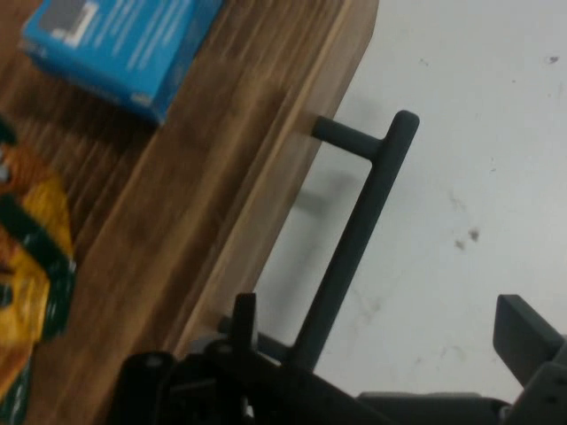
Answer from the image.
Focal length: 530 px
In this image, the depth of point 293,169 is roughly 12 in.
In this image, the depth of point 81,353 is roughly 9 in.
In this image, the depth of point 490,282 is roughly 14 in.
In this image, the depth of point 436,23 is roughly 16 in.
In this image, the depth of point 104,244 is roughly 9 in.
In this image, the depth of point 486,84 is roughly 16 in.
